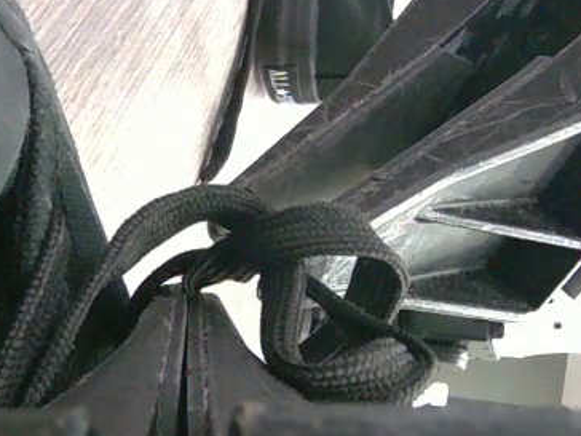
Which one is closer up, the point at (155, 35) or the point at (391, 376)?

the point at (391, 376)

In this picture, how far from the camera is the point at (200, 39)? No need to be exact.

27 centimetres

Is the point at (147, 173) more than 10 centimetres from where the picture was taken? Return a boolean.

true

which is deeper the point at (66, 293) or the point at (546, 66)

the point at (546, 66)

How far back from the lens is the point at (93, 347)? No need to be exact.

11 centimetres

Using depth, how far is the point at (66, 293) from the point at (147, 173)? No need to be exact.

13 centimetres

